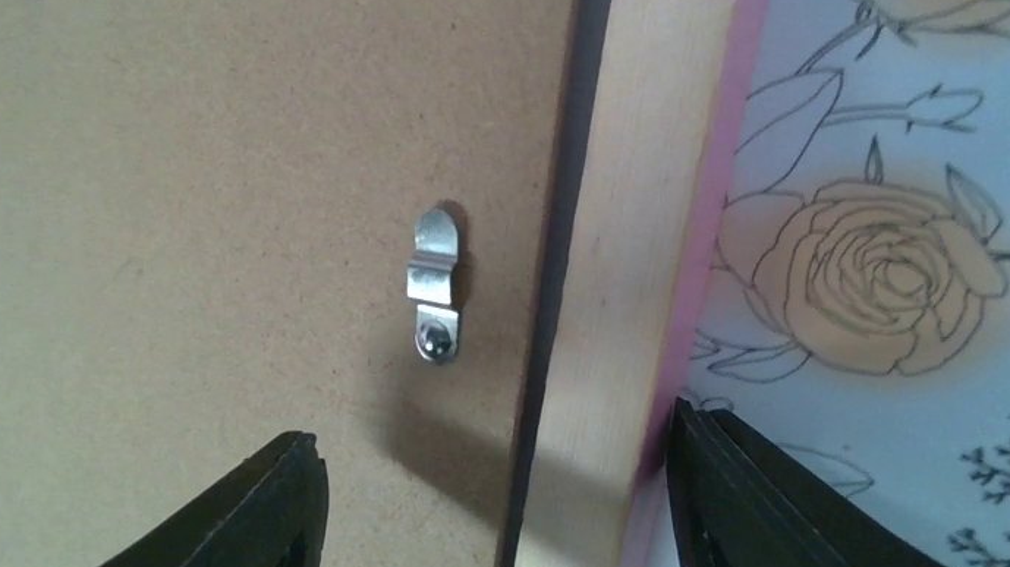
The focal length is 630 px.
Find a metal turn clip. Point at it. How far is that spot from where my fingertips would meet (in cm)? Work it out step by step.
Where the fingertips would meet: pixel (497, 466), depth ≈ 9.5 cm
Metal turn clip: pixel (437, 236), depth ≈ 11.9 cm
Forward = object depth - fingertip depth = 11.9 - 9.5 = 2.4 cm
Right of the fingertips ≈ -1.1 cm
Down from the fingertips ≈ -3.5 cm
Total distance = √(forward² + right² + down²) = √(2.4² + (-1.1)² + (-3.5)²) = 4.4 cm
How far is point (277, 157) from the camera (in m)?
0.137
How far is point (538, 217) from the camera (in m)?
0.108
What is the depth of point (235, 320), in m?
0.149
